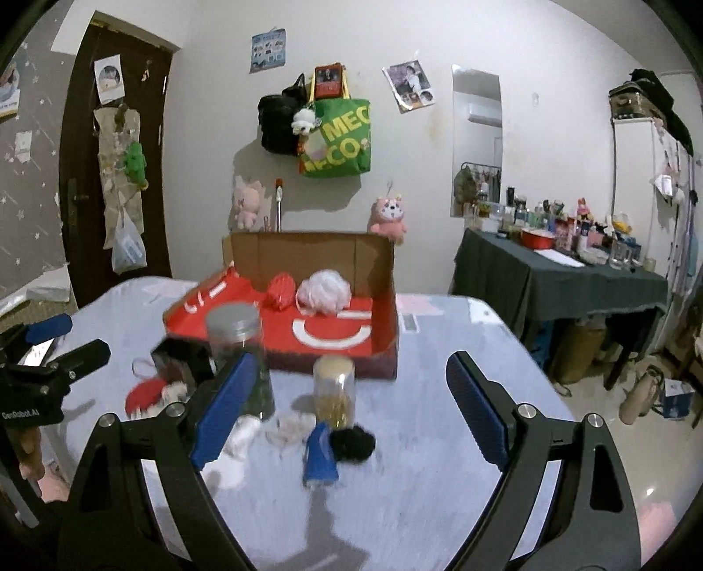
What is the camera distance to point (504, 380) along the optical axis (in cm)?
31.7

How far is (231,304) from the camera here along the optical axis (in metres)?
0.264

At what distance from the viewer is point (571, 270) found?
718mm

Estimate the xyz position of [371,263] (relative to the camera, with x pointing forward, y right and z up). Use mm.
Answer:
(549, 46, 34)

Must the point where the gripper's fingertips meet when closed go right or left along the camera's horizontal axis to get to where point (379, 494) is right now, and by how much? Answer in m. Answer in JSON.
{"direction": "right", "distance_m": 0.026}

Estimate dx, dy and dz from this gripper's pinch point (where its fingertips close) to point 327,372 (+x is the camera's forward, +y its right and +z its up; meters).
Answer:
(0.113, -0.021, -0.049)

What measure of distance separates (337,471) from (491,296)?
3.254ft

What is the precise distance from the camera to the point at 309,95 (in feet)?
3.583

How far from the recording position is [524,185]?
4.056 feet

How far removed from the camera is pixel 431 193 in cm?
131.4

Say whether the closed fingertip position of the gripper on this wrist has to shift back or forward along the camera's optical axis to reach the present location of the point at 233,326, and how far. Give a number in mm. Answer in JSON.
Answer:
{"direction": "forward", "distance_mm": 94}

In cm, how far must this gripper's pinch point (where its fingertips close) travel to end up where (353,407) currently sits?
16.3

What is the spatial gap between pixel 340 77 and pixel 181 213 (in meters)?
1.224

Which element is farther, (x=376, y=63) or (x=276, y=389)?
(x=376, y=63)

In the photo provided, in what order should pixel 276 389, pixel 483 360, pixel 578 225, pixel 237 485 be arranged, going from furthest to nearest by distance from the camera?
pixel 578 225, pixel 483 360, pixel 276 389, pixel 237 485

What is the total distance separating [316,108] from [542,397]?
1.276m

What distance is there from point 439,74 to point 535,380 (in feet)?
4.819

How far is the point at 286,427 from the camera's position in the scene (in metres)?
0.249

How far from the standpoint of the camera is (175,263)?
1.567 metres

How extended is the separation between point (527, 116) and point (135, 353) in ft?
6.185

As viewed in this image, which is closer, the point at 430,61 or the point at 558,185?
the point at 430,61

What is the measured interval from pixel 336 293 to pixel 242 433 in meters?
0.313

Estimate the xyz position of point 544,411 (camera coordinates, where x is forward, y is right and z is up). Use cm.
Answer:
(24.8, 24.7, -16.7)

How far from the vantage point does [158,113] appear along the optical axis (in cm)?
115.4

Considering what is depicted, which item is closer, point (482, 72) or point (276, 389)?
point (276, 389)

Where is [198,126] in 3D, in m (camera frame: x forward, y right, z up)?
(1.241, -0.897, 0.914)

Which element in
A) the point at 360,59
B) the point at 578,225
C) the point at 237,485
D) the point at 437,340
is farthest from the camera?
the point at 360,59
